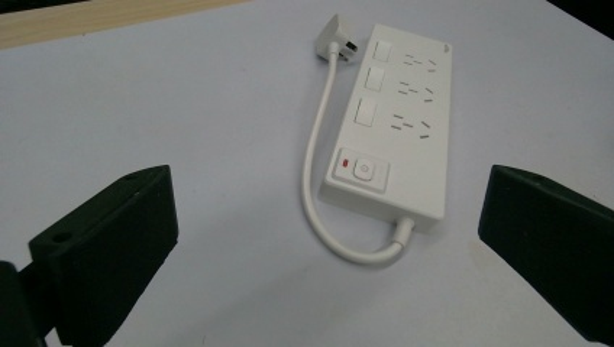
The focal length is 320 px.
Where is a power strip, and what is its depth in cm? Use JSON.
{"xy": [384, 181], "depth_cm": 22.0}
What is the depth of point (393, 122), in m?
0.254
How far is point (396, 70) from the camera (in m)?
0.291
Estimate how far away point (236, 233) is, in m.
0.215
